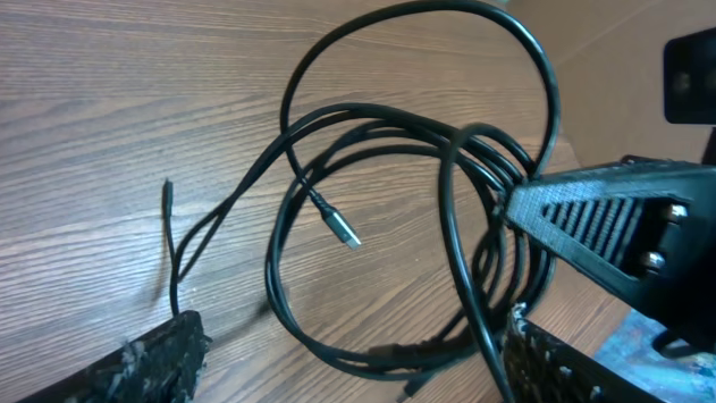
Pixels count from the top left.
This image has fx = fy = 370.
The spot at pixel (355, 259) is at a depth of 18.0 inches.
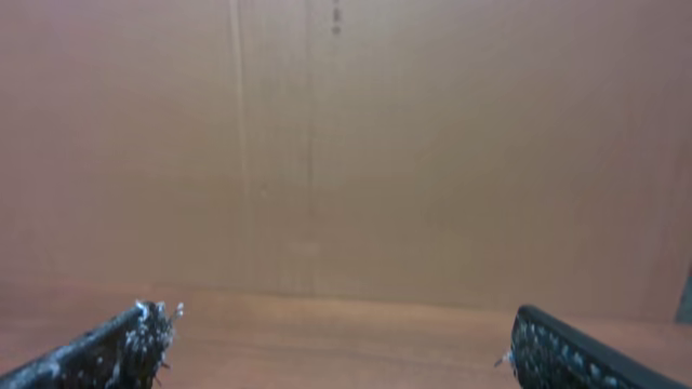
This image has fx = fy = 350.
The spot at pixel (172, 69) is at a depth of 26.4 inches.
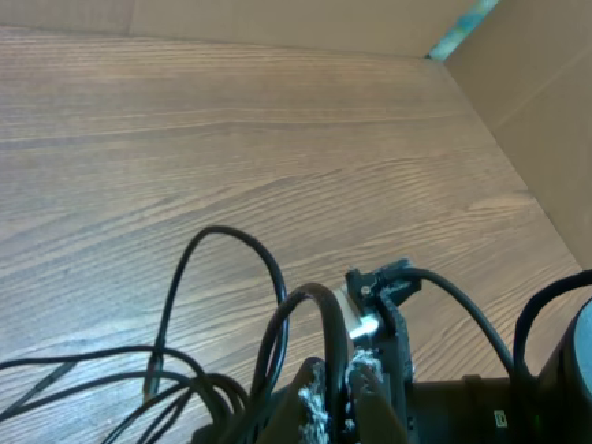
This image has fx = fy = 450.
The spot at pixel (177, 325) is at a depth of 18.1 inches.
